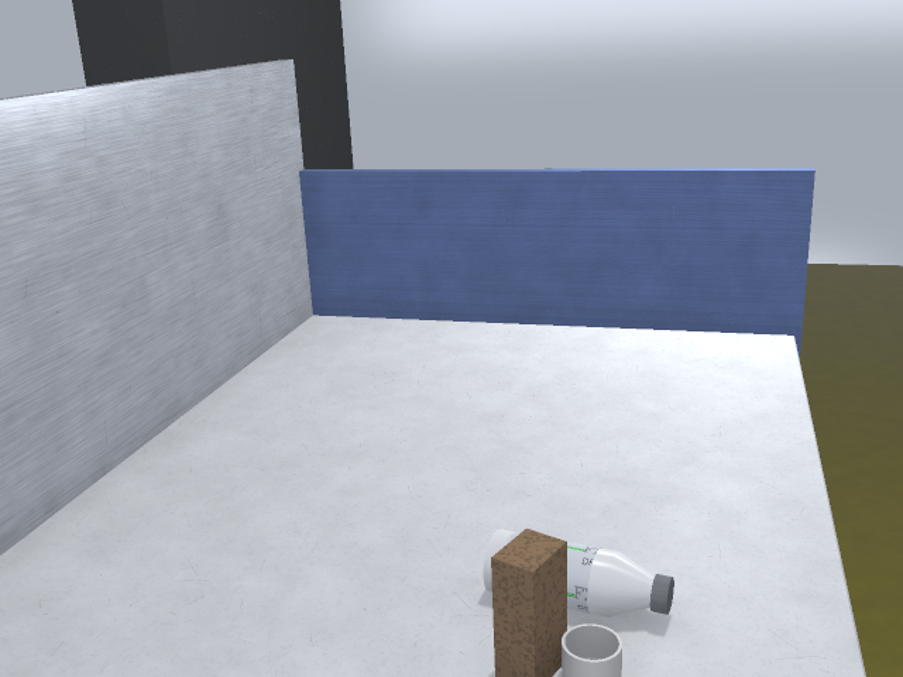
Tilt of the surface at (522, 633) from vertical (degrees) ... 0 degrees
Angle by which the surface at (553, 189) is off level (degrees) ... 90 degrees
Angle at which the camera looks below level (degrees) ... 19 degrees
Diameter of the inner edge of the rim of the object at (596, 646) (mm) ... 40mm
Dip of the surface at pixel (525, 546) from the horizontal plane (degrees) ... 0 degrees
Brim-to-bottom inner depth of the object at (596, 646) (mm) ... 29mm
